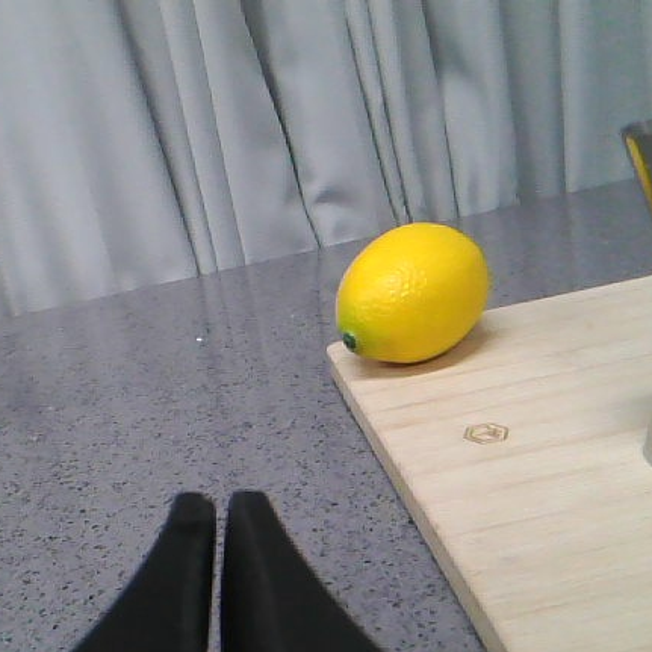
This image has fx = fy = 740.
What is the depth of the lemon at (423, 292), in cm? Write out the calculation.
Actual size ≈ 7.4 cm
Endpoints: (338, 292), (487, 292)
Apparent size = 487 - 338 = 149 px
Distance from the camera = focal length * actual size / apparent size = 740 * 7.4 / 149 = 36.8 cm
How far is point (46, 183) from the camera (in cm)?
71.6
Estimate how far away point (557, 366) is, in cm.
35.0
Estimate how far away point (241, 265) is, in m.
0.75
